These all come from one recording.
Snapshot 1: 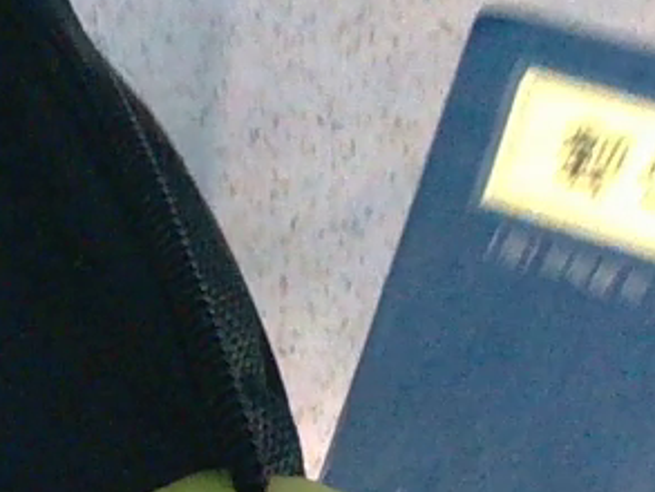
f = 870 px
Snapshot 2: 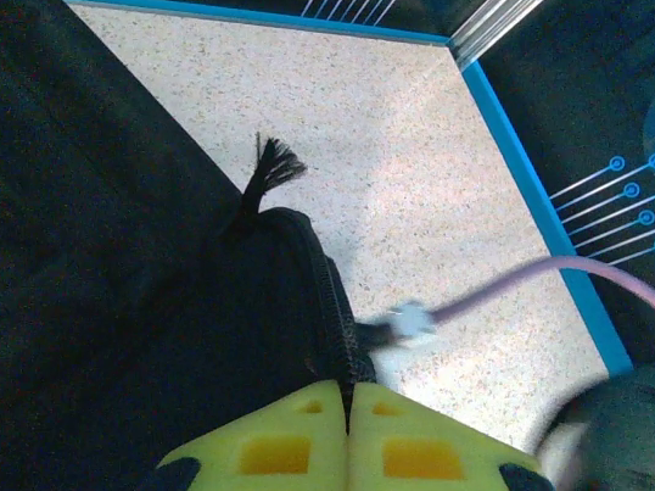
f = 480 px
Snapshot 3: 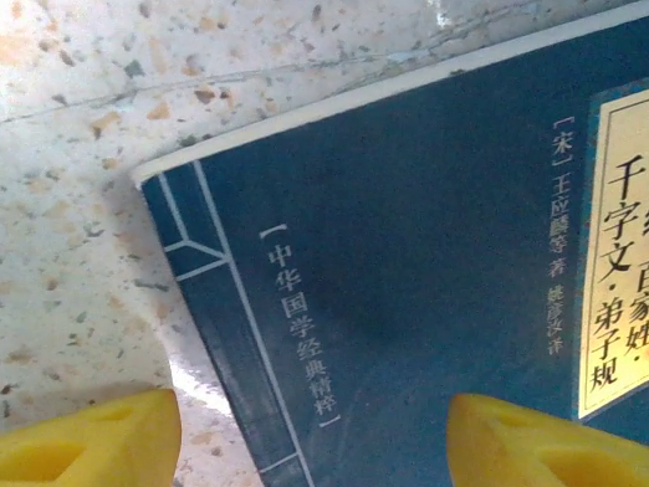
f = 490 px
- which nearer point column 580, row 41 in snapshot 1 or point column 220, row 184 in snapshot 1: Point column 580, row 41 in snapshot 1
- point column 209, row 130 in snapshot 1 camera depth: 31.3 centimeters
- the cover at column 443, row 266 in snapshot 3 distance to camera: 9.8 centimeters
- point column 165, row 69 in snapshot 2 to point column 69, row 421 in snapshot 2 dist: 28.0 centimeters
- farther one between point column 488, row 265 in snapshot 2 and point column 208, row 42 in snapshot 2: Point column 488, row 265 in snapshot 2
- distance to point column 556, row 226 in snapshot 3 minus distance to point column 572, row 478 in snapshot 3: 3.2 centimeters
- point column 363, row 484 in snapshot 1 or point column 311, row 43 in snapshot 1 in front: Point column 363, row 484 in snapshot 1
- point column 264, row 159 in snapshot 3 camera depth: 7.7 centimeters
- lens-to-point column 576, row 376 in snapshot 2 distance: 51.1 centimeters
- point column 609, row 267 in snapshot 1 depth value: 18.7 centimeters
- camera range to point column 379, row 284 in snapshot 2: 41.7 centimeters
